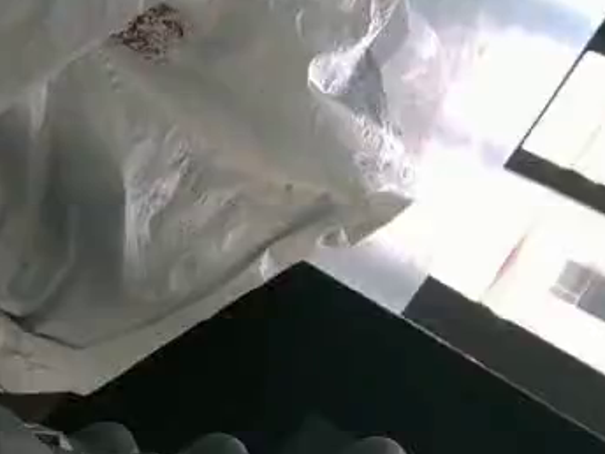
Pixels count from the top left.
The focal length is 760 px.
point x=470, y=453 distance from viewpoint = 22.3 cm
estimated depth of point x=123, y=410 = 25.4 cm
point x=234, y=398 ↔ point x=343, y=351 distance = 3.9 cm
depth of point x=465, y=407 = 23.0 cm
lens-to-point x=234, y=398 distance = 24.6 cm
